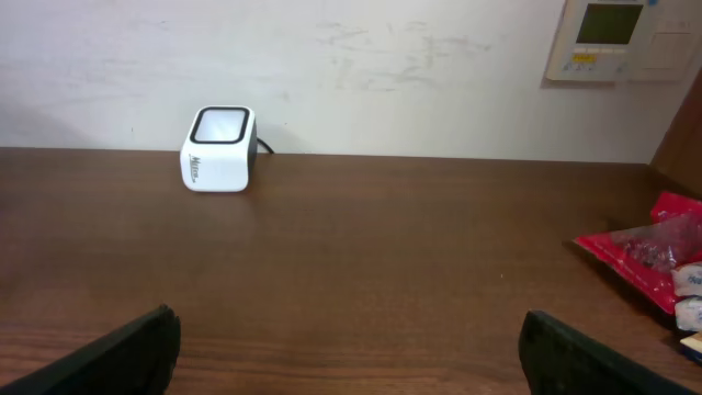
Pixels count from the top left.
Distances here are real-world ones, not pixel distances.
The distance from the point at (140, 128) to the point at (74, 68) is 12.7 cm.
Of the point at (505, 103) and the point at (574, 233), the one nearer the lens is the point at (574, 233).
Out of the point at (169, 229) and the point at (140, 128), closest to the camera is the point at (169, 229).
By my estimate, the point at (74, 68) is 56.0 cm from the camera.
